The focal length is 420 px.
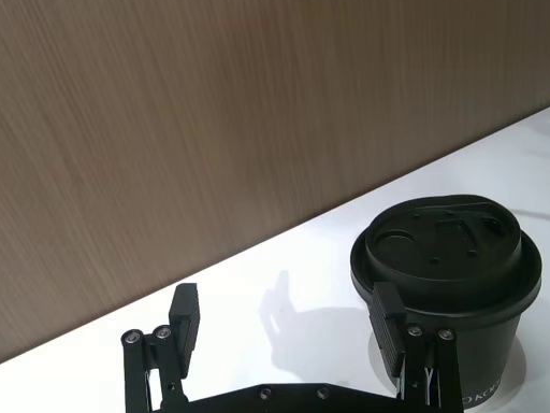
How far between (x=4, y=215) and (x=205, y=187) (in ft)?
0.517

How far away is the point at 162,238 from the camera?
378 mm

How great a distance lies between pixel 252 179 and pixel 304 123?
0.236 ft

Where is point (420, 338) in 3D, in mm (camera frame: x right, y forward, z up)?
(53, 153, -48)

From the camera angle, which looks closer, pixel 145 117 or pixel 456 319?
pixel 456 319

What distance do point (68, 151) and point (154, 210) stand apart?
84 mm

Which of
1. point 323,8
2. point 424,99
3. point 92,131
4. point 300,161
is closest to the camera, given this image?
point 92,131

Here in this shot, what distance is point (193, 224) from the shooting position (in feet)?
1.272

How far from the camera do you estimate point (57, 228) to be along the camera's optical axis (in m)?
0.332

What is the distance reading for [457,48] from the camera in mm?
452

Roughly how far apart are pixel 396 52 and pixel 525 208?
19.1 cm

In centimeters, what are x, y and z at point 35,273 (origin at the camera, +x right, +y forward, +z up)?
(-19.4, 33.7, -5.4)

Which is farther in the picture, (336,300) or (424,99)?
(424,99)

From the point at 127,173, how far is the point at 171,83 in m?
0.081

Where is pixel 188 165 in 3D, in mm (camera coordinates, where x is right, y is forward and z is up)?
(-75, 364, 36)

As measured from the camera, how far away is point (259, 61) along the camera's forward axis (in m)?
0.359

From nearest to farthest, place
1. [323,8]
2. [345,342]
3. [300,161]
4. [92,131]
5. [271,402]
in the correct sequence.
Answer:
[271,402], [345,342], [92,131], [323,8], [300,161]

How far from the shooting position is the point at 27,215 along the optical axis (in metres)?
0.318

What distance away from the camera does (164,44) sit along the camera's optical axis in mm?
320

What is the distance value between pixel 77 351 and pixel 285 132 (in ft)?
0.853

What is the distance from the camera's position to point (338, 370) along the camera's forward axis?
0.913 feet

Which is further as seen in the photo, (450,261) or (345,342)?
(345,342)

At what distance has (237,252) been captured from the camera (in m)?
0.423
